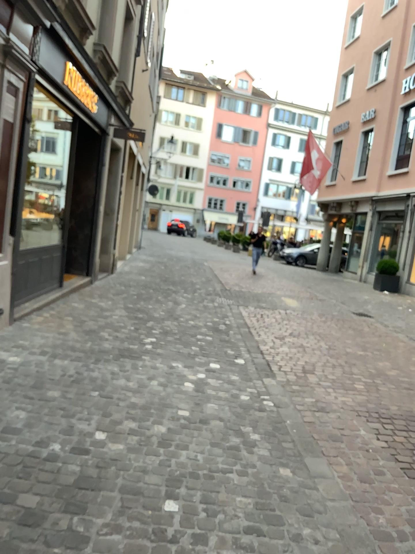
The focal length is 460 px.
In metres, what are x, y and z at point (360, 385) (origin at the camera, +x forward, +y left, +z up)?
(4.58, -1.52, -1.12)

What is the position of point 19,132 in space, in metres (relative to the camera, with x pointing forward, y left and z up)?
(4.54, 1.83, 1.36)

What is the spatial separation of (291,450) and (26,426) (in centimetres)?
166

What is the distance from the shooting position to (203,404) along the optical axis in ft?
11.7

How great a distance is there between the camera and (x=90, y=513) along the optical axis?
2062 millimetres

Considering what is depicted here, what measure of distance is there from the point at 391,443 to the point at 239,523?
160 centimetres

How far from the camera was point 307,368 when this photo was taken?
4.93 m

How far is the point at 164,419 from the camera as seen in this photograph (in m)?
3.16

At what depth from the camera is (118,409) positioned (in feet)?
10.6

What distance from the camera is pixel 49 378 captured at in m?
3.54

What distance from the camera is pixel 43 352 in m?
4.12

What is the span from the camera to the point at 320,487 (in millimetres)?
2605

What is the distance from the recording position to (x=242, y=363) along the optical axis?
4.88 m

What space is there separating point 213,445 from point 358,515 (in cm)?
91

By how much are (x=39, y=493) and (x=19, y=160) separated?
11.3 feet

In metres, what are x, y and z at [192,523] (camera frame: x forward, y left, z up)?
(2.11, 0.07, -1.14)
